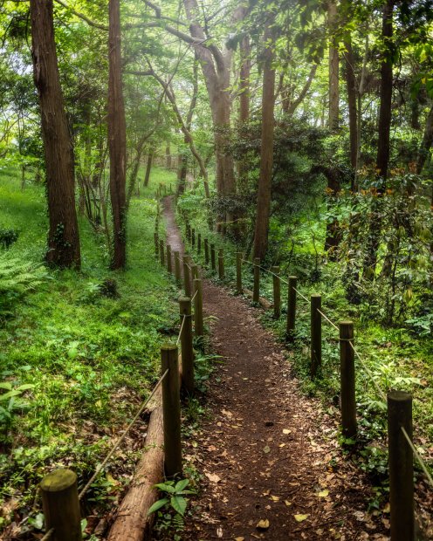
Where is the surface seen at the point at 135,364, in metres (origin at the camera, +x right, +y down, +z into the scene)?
(-1.17, 1.35, 5.96)

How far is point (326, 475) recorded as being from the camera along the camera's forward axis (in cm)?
399

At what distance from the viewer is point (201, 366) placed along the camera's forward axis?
6.48 m

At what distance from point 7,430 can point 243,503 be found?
86.7 inches

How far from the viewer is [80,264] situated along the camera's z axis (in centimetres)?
1012

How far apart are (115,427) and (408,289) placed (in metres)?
5.08

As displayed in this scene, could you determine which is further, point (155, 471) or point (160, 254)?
point (160, 254)

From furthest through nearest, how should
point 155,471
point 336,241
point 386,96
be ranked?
1. point 336,241
2. point 386,96
3. point 155,471

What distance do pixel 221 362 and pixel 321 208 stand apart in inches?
390

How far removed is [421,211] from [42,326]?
20.3 ft

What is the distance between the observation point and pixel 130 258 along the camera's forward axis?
58.6 feet

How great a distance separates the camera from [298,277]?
12578mm

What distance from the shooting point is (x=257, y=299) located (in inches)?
403

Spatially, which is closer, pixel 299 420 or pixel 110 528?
pixel 110 528

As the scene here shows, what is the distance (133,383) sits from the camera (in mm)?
5320

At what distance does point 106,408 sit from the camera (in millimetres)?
4480

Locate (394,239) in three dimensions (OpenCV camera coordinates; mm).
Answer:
(3001, -524, 6980)

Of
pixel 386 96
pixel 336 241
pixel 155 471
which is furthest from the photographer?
pixel 336 241

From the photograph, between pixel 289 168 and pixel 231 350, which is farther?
pixel 289 168

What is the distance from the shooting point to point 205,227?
2478 centimetres

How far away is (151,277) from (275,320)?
642cm

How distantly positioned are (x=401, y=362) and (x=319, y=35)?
4372 mm

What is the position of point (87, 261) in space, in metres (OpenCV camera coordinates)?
(-4.50, -0.32, 14.44)
